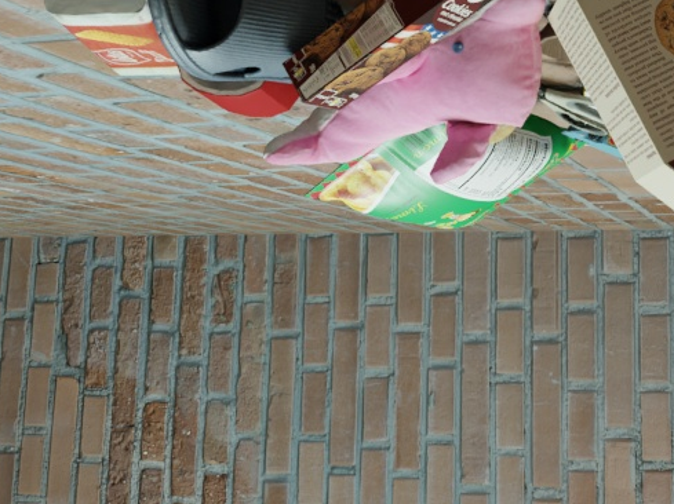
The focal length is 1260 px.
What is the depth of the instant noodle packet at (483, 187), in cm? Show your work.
Edges: (313, 187), (560, 162)
Real size ≈ 25.9 cm
Apparent size = √((560 − 313)² + (187 − 162)²) = 248 px
Distance from the camera = focal length × real size ÷ apparent size = 1260 × 25.9 ÷ 248 = 131.6 cm
